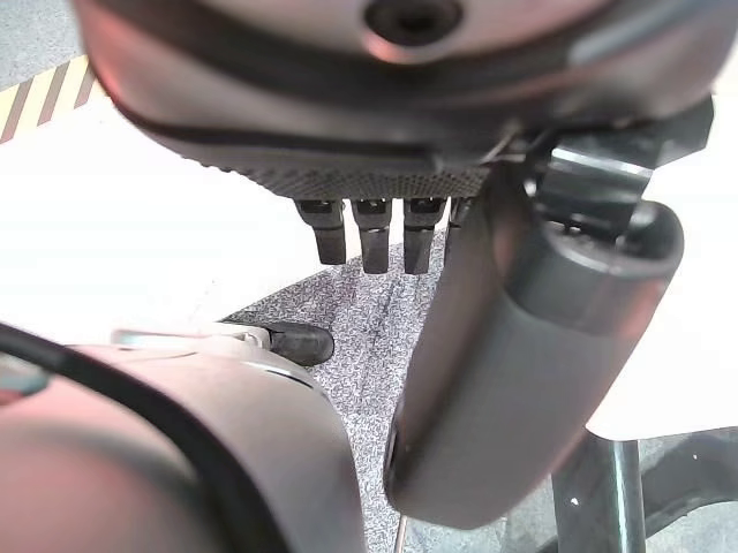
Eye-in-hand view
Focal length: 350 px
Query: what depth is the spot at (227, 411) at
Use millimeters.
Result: ~112 millimeters
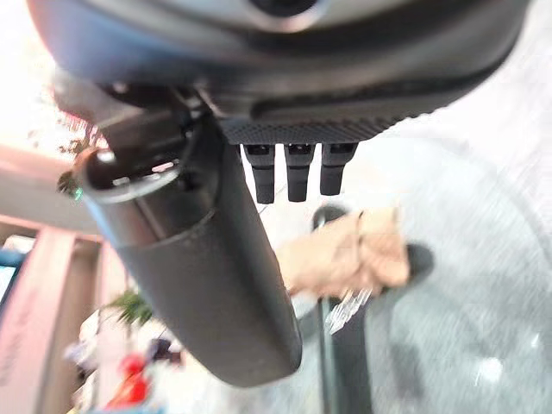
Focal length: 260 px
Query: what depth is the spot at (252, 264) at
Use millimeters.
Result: ~75 millimeters
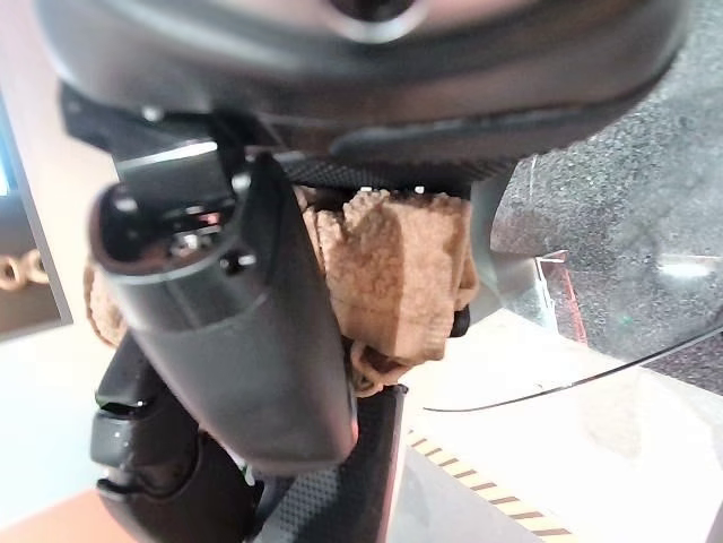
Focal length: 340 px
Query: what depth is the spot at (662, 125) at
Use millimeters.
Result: ~436 millimeters
